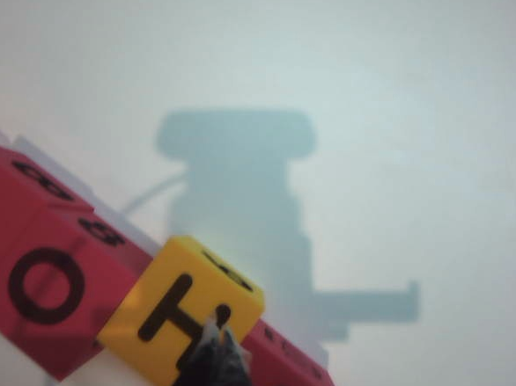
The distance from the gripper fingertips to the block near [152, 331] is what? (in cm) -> Around 7.8cm, I'd say.
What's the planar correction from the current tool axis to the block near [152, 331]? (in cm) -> It's 3.4cm to the left and 5.4cm down in the gripper's frame.
